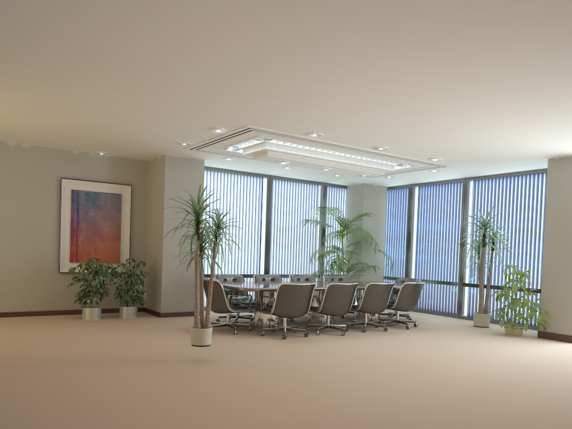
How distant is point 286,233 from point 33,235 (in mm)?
5348

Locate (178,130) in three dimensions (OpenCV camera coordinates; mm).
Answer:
(-1581, -1222, 7552)

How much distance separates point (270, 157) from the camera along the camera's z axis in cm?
844

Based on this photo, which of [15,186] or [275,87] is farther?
[15,186]

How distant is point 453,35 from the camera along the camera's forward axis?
13.3 ft

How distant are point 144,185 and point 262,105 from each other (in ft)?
15.9

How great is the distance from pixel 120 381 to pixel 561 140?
6.67 meters

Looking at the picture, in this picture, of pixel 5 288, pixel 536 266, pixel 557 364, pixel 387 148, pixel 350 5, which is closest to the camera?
pixel 350 5

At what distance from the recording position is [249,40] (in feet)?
14.1

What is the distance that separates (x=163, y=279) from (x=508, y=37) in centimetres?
712

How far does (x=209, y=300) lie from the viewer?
5.75 metres

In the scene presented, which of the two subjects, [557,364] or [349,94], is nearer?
[349,94]

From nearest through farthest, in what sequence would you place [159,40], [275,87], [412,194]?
[159,40], [275,87], [412,194]

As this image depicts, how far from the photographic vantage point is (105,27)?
13.6 feet

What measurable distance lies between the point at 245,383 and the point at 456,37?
11.8ft

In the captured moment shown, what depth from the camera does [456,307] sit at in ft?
35.9

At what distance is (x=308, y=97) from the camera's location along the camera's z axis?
5.75 metres

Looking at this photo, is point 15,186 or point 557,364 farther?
point 15,186

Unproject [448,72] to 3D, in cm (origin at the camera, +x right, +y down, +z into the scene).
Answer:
(152, -131, 484)

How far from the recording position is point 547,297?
8.36 meters

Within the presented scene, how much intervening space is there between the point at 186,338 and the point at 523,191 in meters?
7.06

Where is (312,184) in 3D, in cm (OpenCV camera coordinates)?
(65, -72, 1240)

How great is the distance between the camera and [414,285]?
29.0ft
